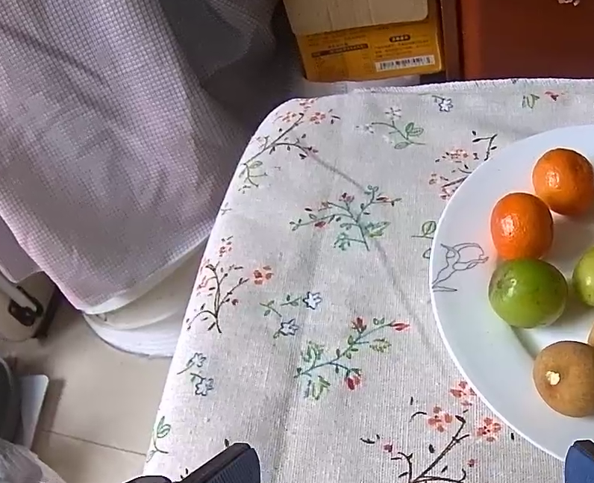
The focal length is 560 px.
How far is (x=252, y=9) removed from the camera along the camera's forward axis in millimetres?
461

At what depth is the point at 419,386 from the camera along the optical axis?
0.23m

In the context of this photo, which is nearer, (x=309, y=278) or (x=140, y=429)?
(x=309, y=278)

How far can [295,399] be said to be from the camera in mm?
235

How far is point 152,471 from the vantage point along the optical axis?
0.23 m

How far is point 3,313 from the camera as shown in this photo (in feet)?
2.39

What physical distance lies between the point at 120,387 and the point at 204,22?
1.517ft

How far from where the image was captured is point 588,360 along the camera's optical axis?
17.5 cm

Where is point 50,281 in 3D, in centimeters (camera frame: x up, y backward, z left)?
(-4.9, -81.0, 38.8)

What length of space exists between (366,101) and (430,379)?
19.5 centimetres

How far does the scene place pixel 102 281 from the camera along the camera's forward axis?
55.2 centimetres

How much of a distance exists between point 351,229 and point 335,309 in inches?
1.97

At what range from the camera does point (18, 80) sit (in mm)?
428

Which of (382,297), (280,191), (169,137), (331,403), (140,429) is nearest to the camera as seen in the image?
(331,403)

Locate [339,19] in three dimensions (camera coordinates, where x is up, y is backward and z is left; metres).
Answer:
(0.194, -0.460, -0.029)

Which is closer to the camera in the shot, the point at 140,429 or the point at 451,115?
the point at 451,115

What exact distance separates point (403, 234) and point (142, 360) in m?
0.52

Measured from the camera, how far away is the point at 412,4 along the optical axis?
43.7 cm

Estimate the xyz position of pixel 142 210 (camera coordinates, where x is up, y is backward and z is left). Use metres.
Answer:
(0.033, -0.540, 0.155)

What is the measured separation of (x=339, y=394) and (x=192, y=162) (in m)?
0.33

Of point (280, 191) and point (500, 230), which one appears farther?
point (280, 191)

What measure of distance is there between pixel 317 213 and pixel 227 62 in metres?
0.25

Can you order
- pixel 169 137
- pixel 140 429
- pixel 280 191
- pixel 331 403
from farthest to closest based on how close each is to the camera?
pixel 140 429 > pixel 169 137 > pixel 280 191 > pixel 331 403
